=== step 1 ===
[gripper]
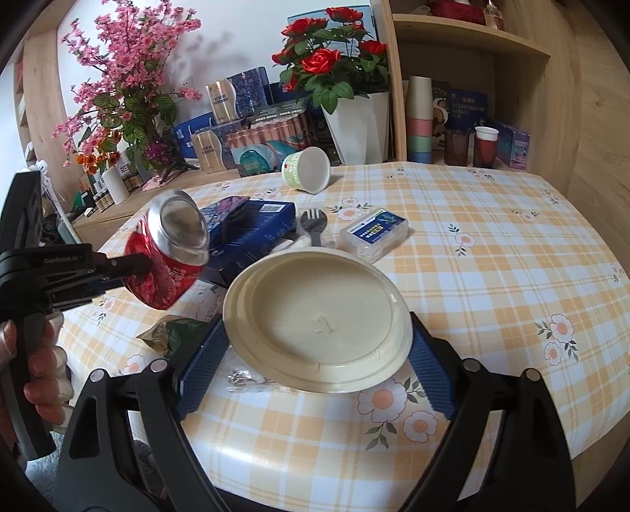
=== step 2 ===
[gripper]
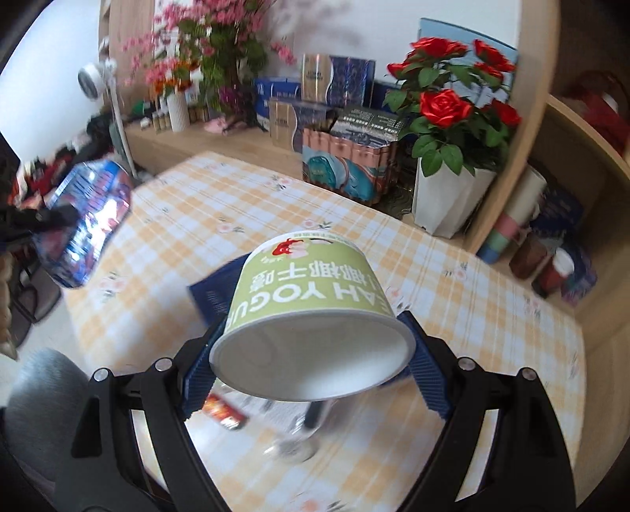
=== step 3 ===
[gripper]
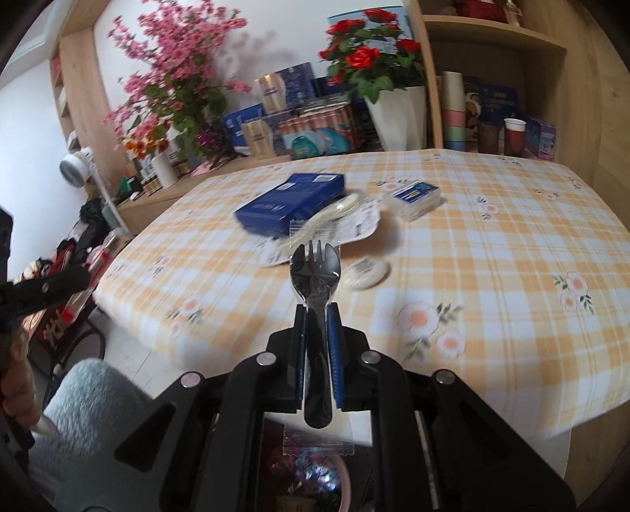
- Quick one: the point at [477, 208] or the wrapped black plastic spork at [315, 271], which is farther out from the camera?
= point at [477, 208]
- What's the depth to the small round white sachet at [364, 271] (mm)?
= 242
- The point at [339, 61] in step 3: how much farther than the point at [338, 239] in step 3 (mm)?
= 195
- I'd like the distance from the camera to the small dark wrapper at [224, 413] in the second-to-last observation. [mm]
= 208
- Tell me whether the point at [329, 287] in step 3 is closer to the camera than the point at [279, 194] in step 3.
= yep
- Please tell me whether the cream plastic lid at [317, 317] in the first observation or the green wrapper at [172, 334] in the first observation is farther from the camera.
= green wrapper
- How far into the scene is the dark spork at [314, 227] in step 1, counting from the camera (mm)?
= 254
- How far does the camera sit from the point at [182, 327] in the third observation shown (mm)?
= 254
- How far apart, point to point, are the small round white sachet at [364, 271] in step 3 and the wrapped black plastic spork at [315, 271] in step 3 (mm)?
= 114
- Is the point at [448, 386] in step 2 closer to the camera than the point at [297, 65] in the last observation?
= yep
